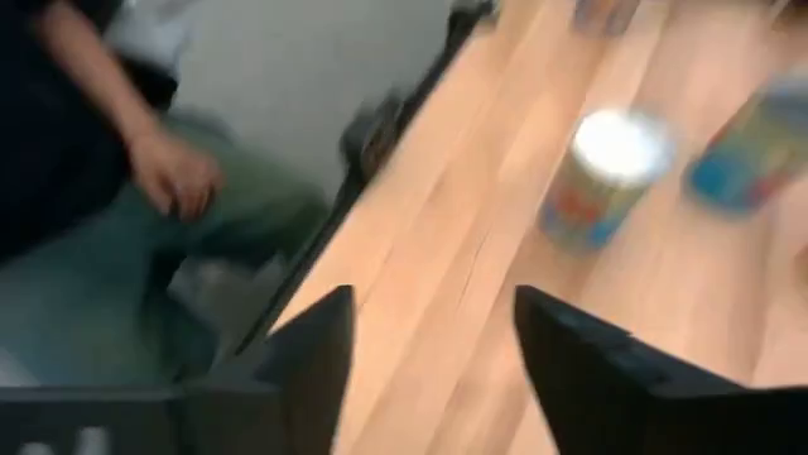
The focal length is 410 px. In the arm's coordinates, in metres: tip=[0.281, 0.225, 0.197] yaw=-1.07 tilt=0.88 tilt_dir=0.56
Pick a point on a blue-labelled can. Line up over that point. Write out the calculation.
Blue-labelled can: at (621, 152)
Spot straight below the gripper: (439, 403)
Offset right in the image ~ 0.128 m
Offset up in the image ~ 0.145 m
Image right, in the arm's axes = (cos(yaw), sin(yaw)) = (cos(-1.07), sin(-1.07)) = (0.480, -0.877)
Image up, in the arm's axes = (-sin(yaw), cos(yaw)) = (0.877, 0.480)
Move = offset right * image right + offset up * image up = 0.128 * (0.480, -0.877) + 0.145 * (0.877, 0.480) = (0.189, -0.043) m
Target = tip + move = (0.281, 0.225) + (0.189, -0.043) = (0.470, 0.182) m
Distance to move = sqrt(0.189**2 + (-0.043)**2) = 0.194 m
Lined up to begin with (within 0.02 m)? 0.194 >= 0.02, so no
